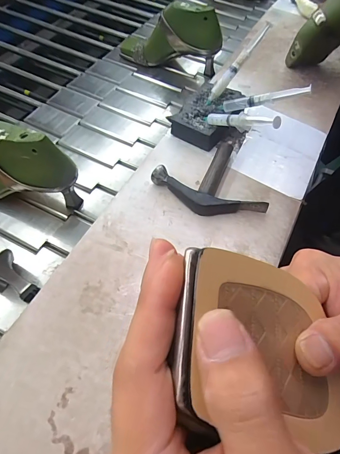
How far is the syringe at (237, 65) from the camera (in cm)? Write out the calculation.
Opposite edges: (271, 23), (206, 103)
Actual span: about 17.0 cm
Span in pixels = sqrt((271 - 206)^2 + (103 - 23)^2) = 103 px
Focal length: about 310 px
Depth = focal length * actual span / span in pixels = 310 * 17.0 / 103 = 51.2 cm
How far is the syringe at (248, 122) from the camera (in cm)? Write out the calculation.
Opposite edges: (206, 117), (281, 125)
Actual span: about 10.8 cm
Span in pixels = sqrt((281 - 206)^2 + (125 - 117)^2) = 75 px
Depth = focal length * actual span / span in pixels = 310 * 10.8 / 75 = 44.6 cm
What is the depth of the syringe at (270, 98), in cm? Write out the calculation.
Opposite edges: (222, 107), (311, 90)
Actual span: about 14.1 cm
Span in pixels = sqrt((311 - 222)^2 + (107 - 90)^2) = 91 px
Depth = focal length * actual span / span in pixels = 310 * 14.1 / 91 = 48.0 cm
